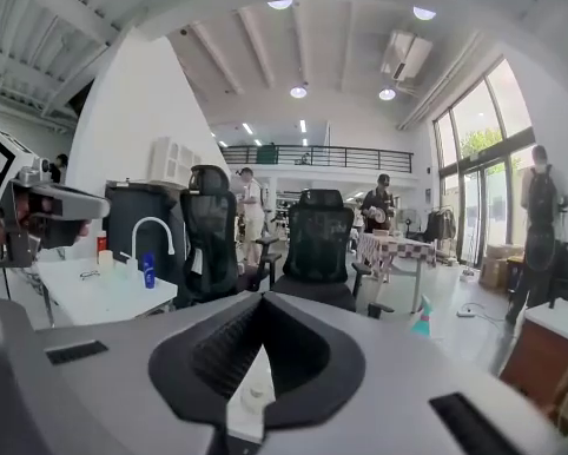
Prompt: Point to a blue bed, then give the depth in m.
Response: No blue bed visible.

Prompt: closer to camera: the spot at [337, 291] or the spot at [256, 131]?
Response: spot at [337, 291]

Prompt: Tell me the distance from the viewpoint to the blue bottle at [146, 269]. In m, please.
Response: 0.72

Prompt: how far is the spot at [101, 149] from the spot at [304, 131] in real life
In m, please.
Response: 6.93

